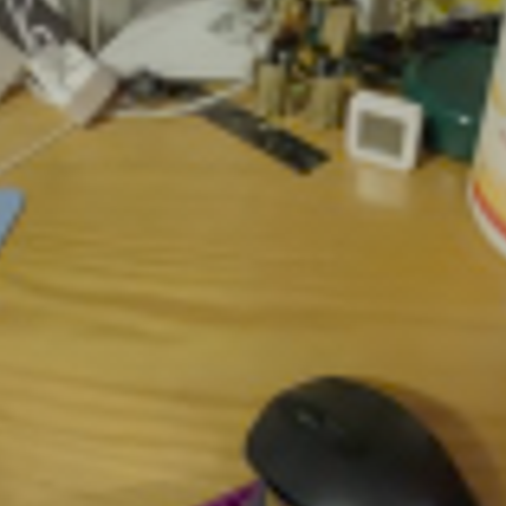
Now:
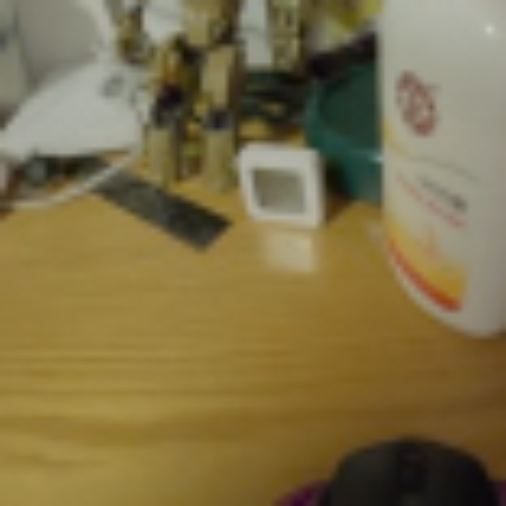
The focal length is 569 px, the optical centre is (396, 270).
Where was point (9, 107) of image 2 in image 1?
[113, 26]
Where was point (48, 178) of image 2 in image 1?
[153, 94]
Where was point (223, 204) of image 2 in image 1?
[324, 140]
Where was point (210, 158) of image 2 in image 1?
[316, 99]
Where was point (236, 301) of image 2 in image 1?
[334, 220]
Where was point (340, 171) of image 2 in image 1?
[433, 127]
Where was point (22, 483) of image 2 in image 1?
[115, 350]
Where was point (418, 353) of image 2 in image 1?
[488, 282]
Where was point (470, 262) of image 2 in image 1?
out of view
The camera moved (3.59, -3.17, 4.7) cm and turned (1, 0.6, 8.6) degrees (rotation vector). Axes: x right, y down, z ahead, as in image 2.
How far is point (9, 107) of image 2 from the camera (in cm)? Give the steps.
In image 1: (113, 26)
Lens distortion: too large to triangulate
Estimated depth ≈ 36.6 cm
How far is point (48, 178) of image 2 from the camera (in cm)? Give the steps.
In image 1: (153, 94)
Lens distortion: too large to triangulate
Estimated depth ≈ 32.8 cm
